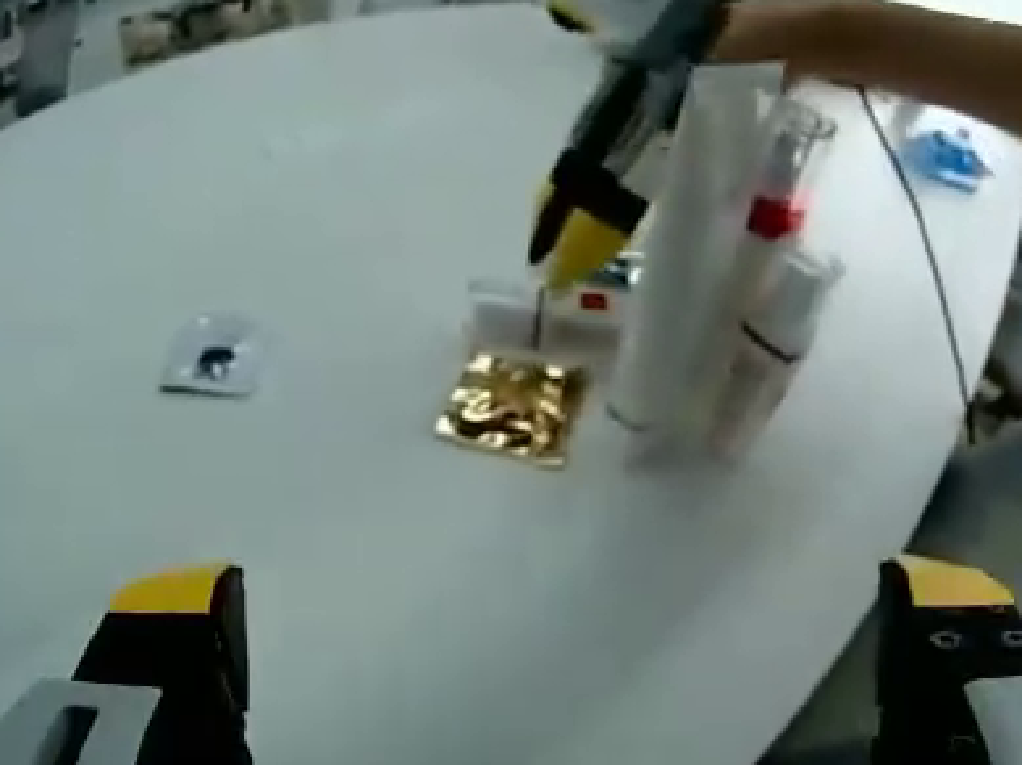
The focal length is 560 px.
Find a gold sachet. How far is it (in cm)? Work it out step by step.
Pixel: (511, 408)
Edge pixels: (454, 386), (573, 420)
Size in the image = √((573 - 454)² + (420 - 386)²) = 124 px
Real size ≈ 6.3 cm
Depth = focal length × real size / size in the image = 560 × 6.3 / 124 = 28.5 cm
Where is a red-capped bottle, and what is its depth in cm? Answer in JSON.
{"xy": [768, 214], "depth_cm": 20.4}
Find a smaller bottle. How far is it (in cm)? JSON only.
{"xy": [781, 343], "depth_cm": 20.9}
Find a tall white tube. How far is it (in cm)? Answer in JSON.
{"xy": [689, 251], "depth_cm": 17.5}
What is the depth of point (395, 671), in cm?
17.8
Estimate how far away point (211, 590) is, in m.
0.08
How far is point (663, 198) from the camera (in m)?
0.17
